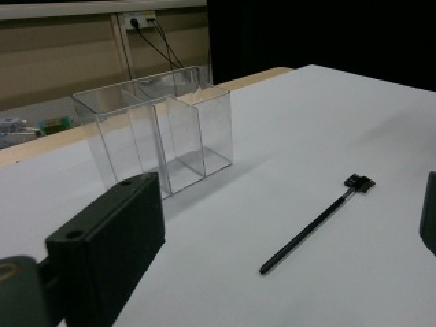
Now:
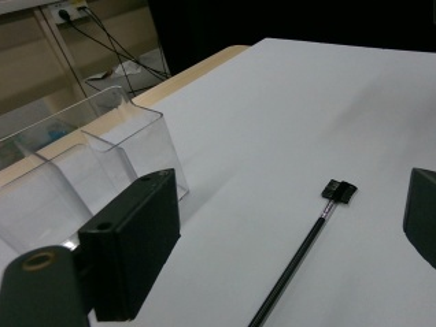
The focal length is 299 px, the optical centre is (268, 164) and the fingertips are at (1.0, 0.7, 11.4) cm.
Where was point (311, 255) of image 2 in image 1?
[329, 224]
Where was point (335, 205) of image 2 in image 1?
[354, 192]
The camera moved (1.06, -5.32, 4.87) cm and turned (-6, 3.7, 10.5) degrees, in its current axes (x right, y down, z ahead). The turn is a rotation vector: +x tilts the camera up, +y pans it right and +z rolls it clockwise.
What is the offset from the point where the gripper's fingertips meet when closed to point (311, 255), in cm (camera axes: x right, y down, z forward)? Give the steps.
Match in image 1: (329, 224)
Lens distortion: small
With the camera's turn undone = (329, 224) rotated by (6, -3.7, -10.5) degrees = (315, 182)
Shift in y = 182 − 255 = -73 px
Pixels from centre = 182 − 164 = 18 px
Depth = (focal length × move down − pixels from centre × move ahead) / shift = (299 × (-5.32) − 18 × 4.87) / (-73) = (-1590.68 − 87.66) / (-73) = -1678.34 / (-73) = 23.0 cm
Right of the camera = (x − centre x) × depth / focal length = (311 − 268) × 23.0 / 299 = 3.3 cm
Down from the camera = (y − centre y) × depth / focal length = (255 − 164) × 23.0 / 299 = 7.0 cm
From the fingertips = (right, down, depth) − fingertips = (3.3, 7.0, 23.0) − (1.0, 0.7, 11.4) = (2.3, 6.3, 11.6) cm
If I closed now, would that point be between the fingertips? no
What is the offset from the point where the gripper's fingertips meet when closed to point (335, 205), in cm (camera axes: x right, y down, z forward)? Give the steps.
Match in image 1: (354, 192)
Lens distortion: small
With the camera's turn undone = (354, 192) rotated by (6, -3.7, -10.5) degrees = (334, 146)
Shift in y = 146 − 205 = -59 px
Pixels from centre = 146 − 164 = -18 px
Depth = (focal length × move down − pixels from centre × move ahead) / shift = (299 × (-5.32) − (-18) × 4.87) / (-59) = (-1590.68 − (-87.66)) / (-59) = -1503.02 / (-59) = 25.5 cm
Right of the camera = (x − centre x) × depth / focal length = (335 − 268) × 25.5 / 299 = 5.7 cm
Down from the camera = (y − centre y) × depth / focal length = (205 − 164) × 25.5 / 299 = 3.5 cm
From the fingertips = (right, down, depth) − fingertips = (5.7, 3.5, 25.5) − (1.0, 0.7, 11.4) = (4.7, 2.8, 14.1) cm
If I closed now, would that point be between the fingertips? no
